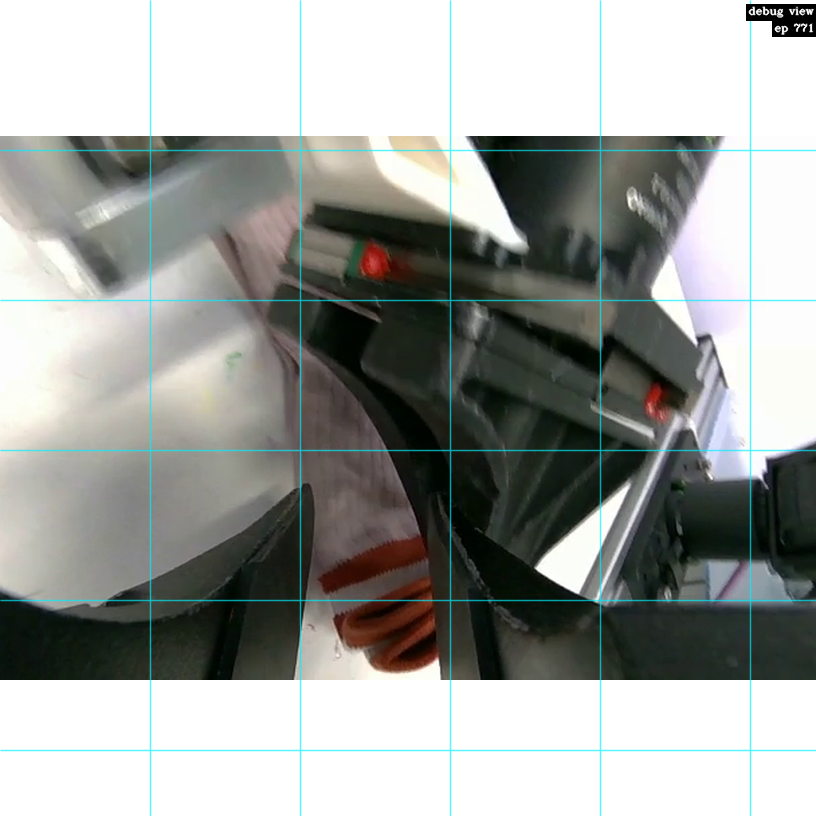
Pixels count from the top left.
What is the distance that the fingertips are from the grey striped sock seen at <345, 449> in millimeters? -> 49 mm
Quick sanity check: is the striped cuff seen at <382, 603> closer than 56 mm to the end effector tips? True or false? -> true
